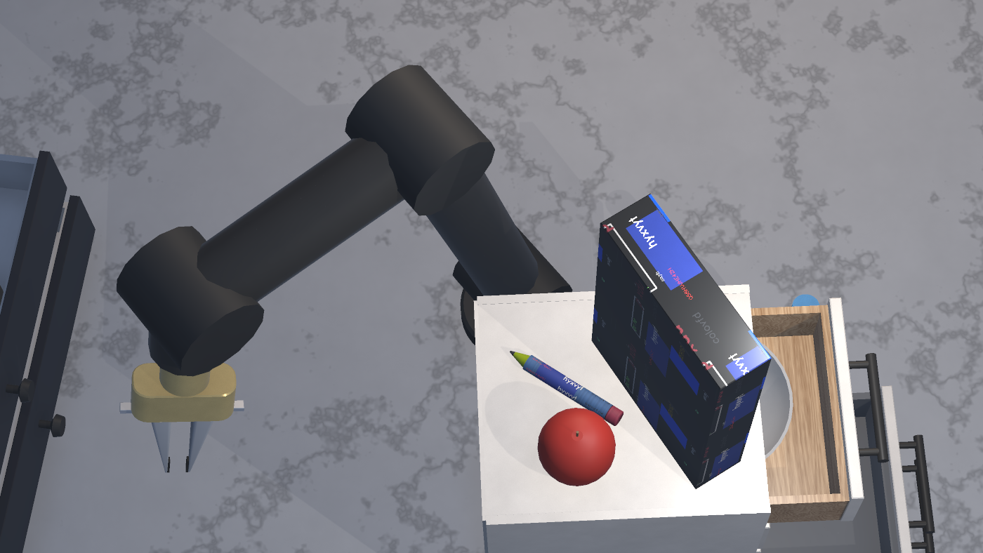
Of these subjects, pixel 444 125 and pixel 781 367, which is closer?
pixel 444 125

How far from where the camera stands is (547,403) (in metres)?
2.04

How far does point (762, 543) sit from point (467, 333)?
0.55 metres

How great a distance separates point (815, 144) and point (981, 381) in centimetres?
37.1

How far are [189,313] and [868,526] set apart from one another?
0.86 m

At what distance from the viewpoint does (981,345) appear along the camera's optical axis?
2.54 m

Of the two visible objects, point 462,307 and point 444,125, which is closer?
point 444,125

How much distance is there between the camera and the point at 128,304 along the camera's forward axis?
6.550 feet

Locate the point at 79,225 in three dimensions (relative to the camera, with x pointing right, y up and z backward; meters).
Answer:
(-0.502, 0.062, -2.532)

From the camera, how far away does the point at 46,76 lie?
8.906 ft

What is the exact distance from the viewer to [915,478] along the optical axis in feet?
8.14

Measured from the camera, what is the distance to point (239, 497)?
248.7 centimetres

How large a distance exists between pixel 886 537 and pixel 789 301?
38.0cm

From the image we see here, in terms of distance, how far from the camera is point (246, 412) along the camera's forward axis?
2.53 meters

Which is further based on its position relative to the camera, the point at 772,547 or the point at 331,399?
the point at 331,399

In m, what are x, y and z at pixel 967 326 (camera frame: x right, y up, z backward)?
(0.585, -0.062, -2.555)

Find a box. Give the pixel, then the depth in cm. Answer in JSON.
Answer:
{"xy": [675, 341], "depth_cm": 178.2}

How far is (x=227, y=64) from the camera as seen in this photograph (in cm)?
271.7
